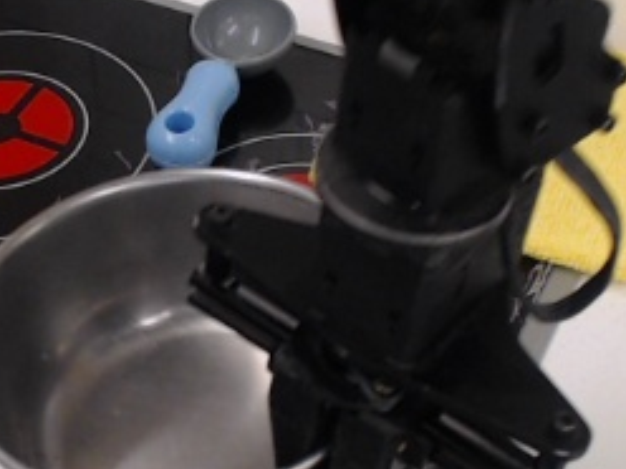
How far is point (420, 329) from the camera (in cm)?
32.2
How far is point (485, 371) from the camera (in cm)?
33.4
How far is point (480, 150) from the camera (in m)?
0.295
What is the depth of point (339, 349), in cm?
33.8
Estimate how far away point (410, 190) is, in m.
0.299
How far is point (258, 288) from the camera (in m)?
0.375
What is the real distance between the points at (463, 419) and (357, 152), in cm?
7.6
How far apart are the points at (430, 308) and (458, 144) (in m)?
0.044
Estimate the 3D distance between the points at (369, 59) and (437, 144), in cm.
2.1
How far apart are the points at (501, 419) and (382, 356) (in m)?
0.029
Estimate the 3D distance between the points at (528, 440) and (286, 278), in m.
0.067
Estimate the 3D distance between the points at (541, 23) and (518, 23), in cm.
0.8
